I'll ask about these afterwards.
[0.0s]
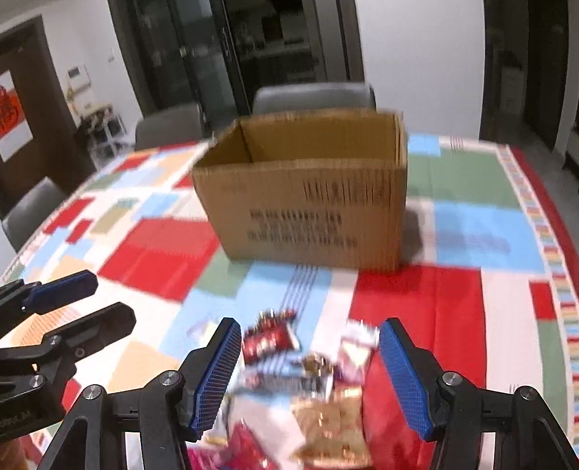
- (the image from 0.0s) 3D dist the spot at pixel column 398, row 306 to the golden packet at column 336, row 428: 15.6 cm
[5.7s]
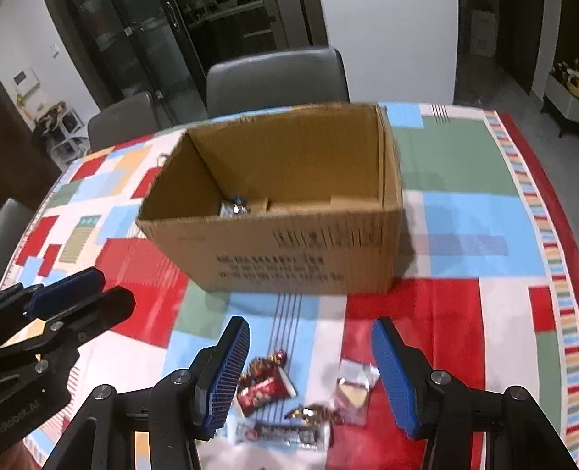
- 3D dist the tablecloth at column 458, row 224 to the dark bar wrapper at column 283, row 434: 32.3 cm
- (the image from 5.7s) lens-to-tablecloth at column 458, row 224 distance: 32.3 cm
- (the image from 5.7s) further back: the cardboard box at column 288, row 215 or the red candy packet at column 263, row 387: the red candy packet
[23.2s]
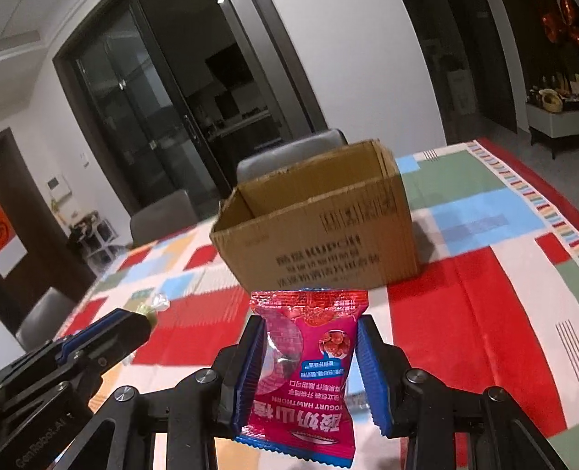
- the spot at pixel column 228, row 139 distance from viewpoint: 349.8 cm
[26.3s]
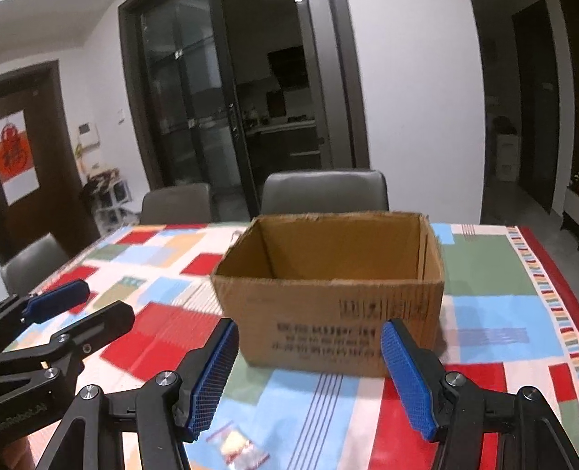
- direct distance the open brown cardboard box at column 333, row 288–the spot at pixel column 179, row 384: 18.3 cm
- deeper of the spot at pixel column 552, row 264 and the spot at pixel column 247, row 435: the spot at pixel column 552, row 264
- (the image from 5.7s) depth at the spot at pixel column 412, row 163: 40.6 cm
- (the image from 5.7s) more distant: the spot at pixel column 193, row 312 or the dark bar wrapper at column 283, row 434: the spot at pixel column 193, row 312
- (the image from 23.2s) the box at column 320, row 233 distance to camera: 31.3 cm
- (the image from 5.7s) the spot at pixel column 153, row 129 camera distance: 73.9 cm
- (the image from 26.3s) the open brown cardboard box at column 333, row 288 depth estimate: 24.3 cm
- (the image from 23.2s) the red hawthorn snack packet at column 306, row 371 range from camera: 10.7 cm
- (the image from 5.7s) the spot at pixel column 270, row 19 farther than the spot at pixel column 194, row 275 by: 88.5 cm
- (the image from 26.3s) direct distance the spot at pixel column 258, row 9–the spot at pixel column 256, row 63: 78.6 cm
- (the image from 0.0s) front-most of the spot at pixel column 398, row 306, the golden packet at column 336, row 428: the golden packet at column 336, row 428
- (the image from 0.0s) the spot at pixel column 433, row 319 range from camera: 26.6 cm
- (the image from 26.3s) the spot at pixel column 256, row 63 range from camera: 322.5 cm
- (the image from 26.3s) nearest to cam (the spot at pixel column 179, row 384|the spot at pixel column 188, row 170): the spot at pixel column 179, row 384
